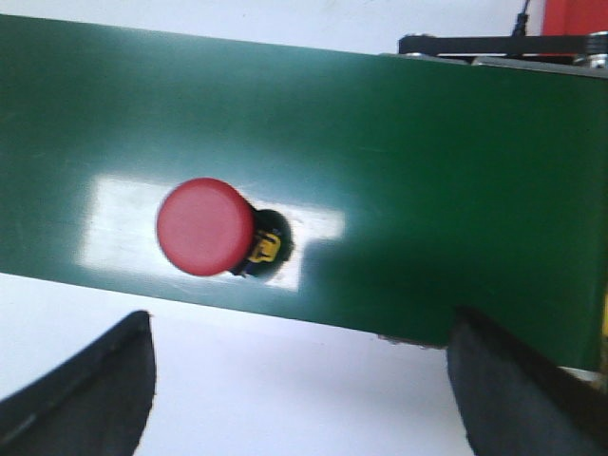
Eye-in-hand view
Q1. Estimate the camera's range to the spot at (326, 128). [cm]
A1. about 25.3cm

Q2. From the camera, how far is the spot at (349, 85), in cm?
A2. about 25.3cm

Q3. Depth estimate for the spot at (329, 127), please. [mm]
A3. about 253mm

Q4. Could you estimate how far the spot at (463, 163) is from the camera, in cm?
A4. about 24.6cm

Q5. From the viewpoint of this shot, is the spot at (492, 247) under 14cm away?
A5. no

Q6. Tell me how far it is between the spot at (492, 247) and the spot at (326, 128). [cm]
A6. about 10.6cm

